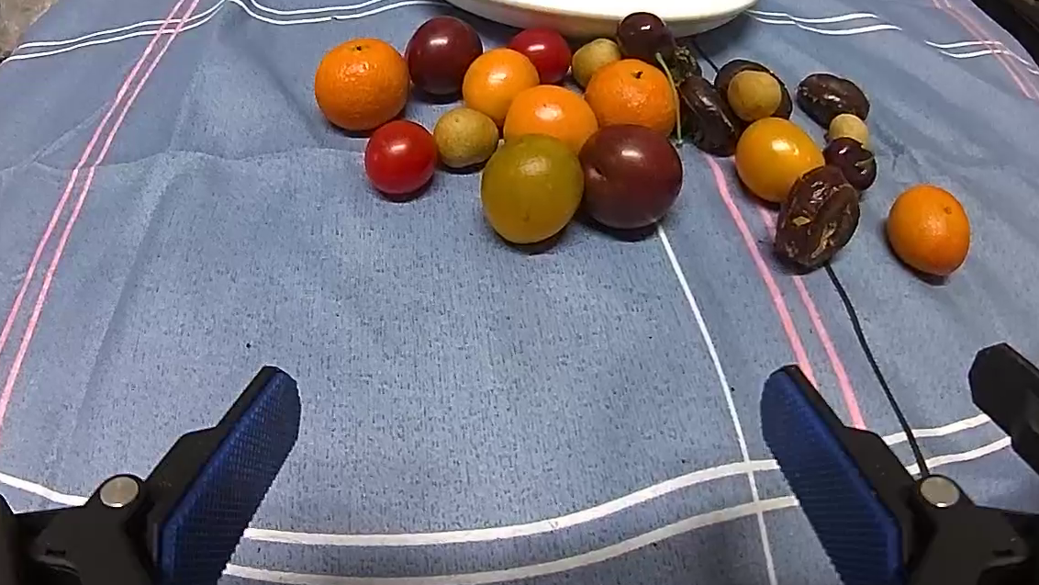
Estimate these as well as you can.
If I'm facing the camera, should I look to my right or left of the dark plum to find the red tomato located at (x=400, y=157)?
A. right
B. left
A
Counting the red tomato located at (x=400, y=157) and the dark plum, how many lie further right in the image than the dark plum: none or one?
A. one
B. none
B
